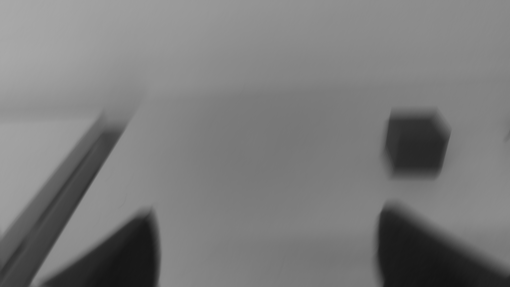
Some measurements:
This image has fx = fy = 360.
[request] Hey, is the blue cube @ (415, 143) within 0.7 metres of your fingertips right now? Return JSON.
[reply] {"estimate": true}
